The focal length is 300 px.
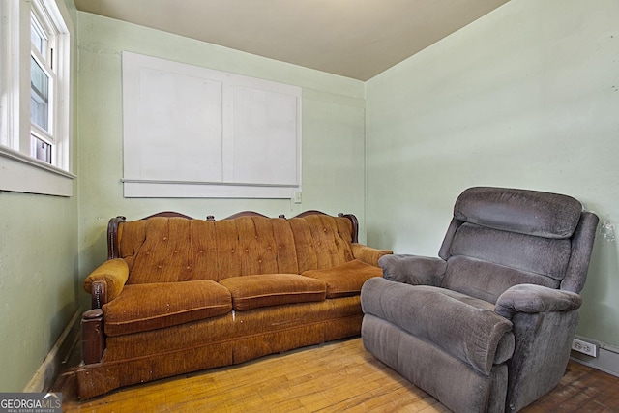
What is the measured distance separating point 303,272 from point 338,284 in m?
0.47

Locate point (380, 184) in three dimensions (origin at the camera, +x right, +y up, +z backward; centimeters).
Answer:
(83, 26, -354)

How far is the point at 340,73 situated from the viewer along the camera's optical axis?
3.54m

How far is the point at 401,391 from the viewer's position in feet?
5.46

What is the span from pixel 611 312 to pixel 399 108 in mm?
2391

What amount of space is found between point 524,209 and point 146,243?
2.60m

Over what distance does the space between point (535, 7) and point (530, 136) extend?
92cm

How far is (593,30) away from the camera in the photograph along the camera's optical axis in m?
1.91

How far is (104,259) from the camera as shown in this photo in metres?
2.54

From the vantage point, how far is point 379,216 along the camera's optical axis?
354 centimetres

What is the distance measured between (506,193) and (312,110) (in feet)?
7.12

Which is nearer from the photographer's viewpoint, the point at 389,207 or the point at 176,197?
the point at 176,197

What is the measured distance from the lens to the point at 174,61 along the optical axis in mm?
2754

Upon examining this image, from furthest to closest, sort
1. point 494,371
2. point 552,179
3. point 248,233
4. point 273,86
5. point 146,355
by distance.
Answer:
point 273,86, point 248,233, point 552,179, point 146,355, point 494,371

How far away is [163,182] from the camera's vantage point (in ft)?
8.87

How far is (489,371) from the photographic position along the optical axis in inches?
51.6

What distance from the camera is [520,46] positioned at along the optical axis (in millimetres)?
2260

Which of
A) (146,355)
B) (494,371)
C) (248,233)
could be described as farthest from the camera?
(248,233)

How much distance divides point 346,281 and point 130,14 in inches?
109

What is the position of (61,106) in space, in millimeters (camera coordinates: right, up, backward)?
(-1725, 693, -2115)

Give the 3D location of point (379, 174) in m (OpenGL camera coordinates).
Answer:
(0.82, 0.37, -3.56)

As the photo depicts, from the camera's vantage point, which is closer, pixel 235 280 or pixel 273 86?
pixel 235 280
